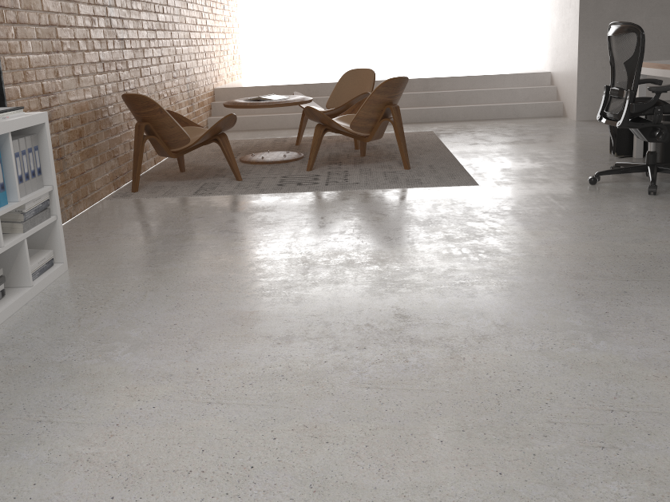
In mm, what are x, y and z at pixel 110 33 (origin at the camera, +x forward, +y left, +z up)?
(5358, 1751, 1698)

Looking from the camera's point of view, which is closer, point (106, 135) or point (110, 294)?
point (110, 294)

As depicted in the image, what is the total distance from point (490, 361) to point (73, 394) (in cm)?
136

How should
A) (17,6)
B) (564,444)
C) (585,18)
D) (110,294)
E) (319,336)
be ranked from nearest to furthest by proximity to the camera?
(564,444) < (319,336) < (110,294) < (17,6) < (585,18)

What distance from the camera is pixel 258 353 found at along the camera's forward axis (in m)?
2.52

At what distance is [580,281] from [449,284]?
55 centimetres

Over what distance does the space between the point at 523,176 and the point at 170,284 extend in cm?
302

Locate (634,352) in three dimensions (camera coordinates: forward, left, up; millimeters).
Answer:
(2417, -995, -334)

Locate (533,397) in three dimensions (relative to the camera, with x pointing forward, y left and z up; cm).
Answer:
(215, -59, -43)

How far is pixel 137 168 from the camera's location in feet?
17.4

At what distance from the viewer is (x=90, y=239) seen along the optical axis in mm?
4090

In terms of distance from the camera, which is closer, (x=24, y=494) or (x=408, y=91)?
(x=24, y=494)

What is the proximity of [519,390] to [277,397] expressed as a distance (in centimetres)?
74

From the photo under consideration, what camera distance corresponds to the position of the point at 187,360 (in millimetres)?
2491

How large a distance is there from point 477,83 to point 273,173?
4.40 m

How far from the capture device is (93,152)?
16.3 feet

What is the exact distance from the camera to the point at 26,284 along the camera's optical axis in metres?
3.16

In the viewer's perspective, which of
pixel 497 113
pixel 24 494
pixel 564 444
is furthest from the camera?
pixel 497 113

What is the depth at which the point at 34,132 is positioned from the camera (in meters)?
3.31

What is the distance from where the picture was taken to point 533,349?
2469 mm

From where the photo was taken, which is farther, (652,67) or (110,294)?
(652,67)

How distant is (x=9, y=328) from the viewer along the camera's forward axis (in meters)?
2.84

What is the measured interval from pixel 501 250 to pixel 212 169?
3.31m
